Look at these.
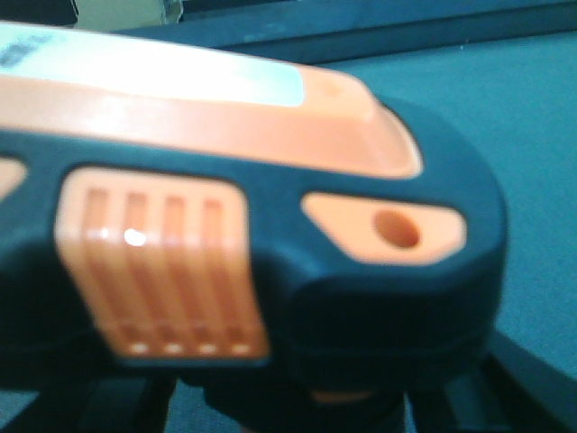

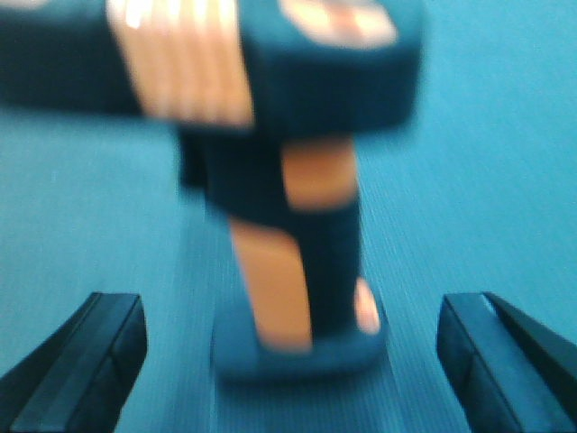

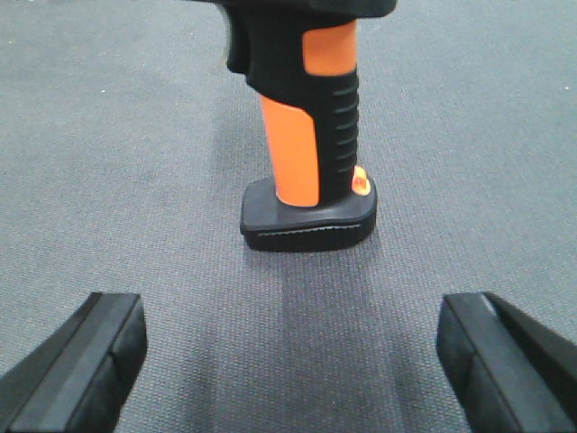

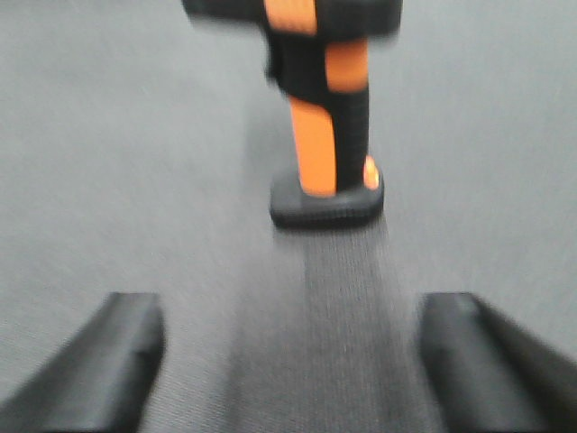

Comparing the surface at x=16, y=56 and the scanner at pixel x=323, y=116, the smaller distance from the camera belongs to the scanner at pixel x=323, y=116.
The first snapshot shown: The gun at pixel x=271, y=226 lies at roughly five centimetres from the camera.
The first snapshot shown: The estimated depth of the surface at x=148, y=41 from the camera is eight centimetres.
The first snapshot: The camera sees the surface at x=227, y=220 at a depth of five centimetres.
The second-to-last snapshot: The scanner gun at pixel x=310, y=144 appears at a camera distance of twenty centimetres.
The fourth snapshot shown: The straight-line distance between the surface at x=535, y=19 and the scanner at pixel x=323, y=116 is thirty-six centimetres.
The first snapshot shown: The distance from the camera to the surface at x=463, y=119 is forty-two centimetres.
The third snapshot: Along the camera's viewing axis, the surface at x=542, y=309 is twenty-one centimetres out.
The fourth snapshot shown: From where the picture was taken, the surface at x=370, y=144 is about thirty-five centimetres away.
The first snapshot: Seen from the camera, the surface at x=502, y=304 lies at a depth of twenty-three centimetres.
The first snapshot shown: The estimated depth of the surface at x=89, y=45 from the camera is seven centimetres.
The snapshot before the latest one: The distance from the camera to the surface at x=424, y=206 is twenty-six centimetres.
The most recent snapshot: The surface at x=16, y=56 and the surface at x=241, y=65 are twenty-eight centimetres apart.
